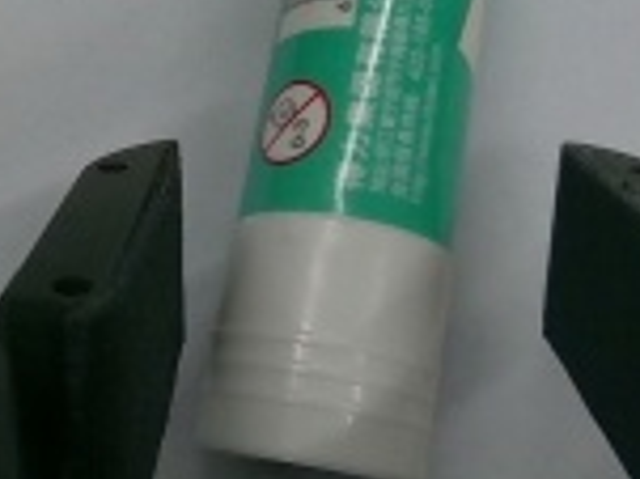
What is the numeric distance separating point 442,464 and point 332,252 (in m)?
0.035

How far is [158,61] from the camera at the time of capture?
12.8cm

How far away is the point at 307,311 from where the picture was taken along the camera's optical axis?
97mm

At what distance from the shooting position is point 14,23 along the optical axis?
12.8 cm

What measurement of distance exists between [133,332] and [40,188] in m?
0.053

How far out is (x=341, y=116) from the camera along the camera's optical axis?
0.101 metres

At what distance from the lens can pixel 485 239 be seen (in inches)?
4.82

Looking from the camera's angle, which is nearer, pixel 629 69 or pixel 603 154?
pixel 603 154

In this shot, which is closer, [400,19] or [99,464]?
[99,464]

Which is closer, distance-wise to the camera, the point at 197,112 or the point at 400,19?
the point at 400,19

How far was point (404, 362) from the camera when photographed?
99 mm

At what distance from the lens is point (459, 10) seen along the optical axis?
0.350ft

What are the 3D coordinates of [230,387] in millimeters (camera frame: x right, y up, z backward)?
(-9, -16, -98)

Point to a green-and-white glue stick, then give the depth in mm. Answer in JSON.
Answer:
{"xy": [370, 99], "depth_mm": 101}

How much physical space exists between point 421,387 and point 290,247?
21 millimetres

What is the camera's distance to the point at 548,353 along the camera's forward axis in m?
0.119

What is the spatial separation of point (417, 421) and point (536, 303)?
2.9 centimetres

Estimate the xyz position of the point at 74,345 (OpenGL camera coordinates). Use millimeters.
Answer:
(-19, -8, -70)
